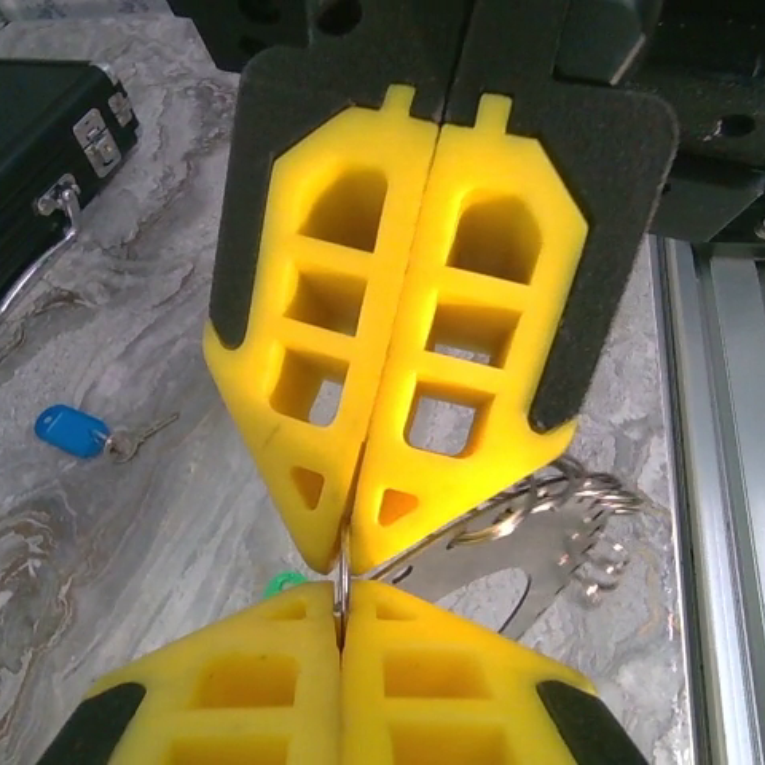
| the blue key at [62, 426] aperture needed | 2.2 centimeters |
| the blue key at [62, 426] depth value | 33.2 centimeters |
